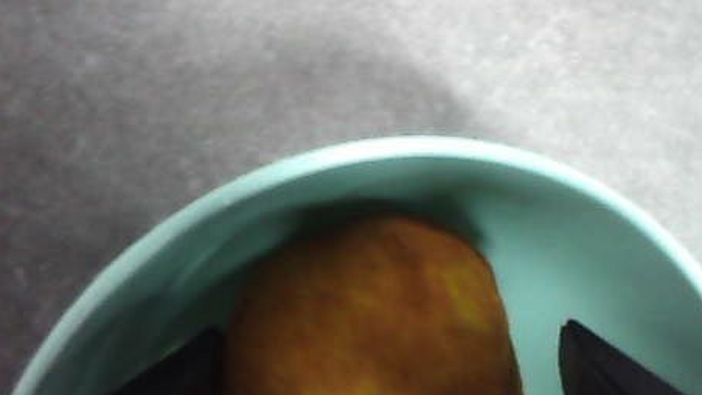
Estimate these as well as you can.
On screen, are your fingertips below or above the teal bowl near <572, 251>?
Below.

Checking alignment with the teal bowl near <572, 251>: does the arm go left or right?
Right.

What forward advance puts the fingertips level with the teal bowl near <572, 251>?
1.1 cm.

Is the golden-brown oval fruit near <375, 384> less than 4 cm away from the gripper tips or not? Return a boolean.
True

